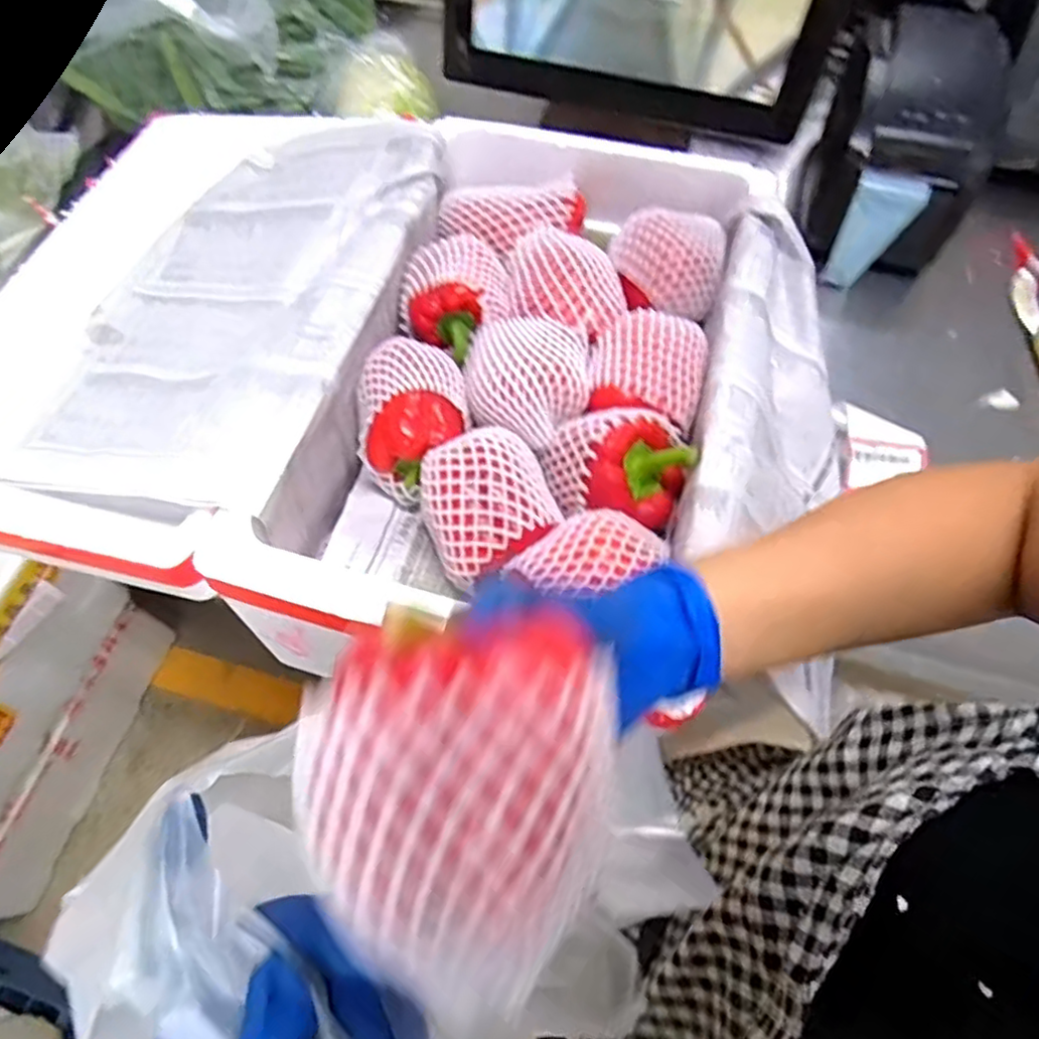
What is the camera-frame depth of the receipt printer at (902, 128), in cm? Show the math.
Edge pixels: (959, 7), (839, 288)
Actual size across the view ≈ 32.3 cm
Apparent size = √((959 − 839)² + (288 − 7)²) = 306 px
Focal length ≈ 660 px
Depth = focal length × actual size ÷ apparent size = 660 × 32.3 ÷ 306 = 69.7 cm
